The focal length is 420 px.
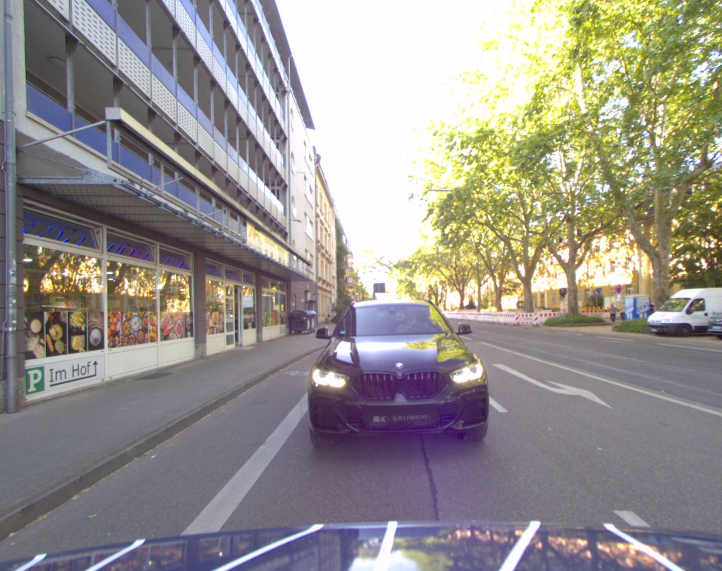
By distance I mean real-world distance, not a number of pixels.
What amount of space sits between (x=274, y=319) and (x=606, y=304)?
36.7 metres

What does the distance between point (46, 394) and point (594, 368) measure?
1141 centimetres

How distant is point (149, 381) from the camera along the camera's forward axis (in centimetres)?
941

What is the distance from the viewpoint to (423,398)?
4.19 metres

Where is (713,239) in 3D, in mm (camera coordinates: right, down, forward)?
(29143, -3769, 32650)

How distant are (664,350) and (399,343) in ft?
41.1

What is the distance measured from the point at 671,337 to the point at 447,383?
21.6 metres

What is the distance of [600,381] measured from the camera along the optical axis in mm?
8520

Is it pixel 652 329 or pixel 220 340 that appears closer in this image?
pixel 220 340

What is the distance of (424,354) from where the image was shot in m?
4.93

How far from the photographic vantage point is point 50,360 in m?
6.90

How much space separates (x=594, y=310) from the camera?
1532 inches

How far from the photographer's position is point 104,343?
27.2ft

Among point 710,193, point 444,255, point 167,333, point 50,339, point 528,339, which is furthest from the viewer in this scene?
point 444,255

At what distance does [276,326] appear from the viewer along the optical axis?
2203cm

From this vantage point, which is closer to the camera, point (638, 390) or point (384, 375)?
point (384, 375)

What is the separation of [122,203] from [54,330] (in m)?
2.38

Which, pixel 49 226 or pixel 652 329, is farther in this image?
pixel 652 329

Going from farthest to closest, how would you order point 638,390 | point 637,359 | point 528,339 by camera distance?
point 528,339
point 637,359
point 638,390

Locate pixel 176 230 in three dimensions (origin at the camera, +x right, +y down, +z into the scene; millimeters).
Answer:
(-3698, -1085, 9019)

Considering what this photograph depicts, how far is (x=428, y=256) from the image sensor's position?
242 ft

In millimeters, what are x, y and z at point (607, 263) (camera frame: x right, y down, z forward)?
(29453, -2616, 47839)

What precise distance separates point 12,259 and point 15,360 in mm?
1375
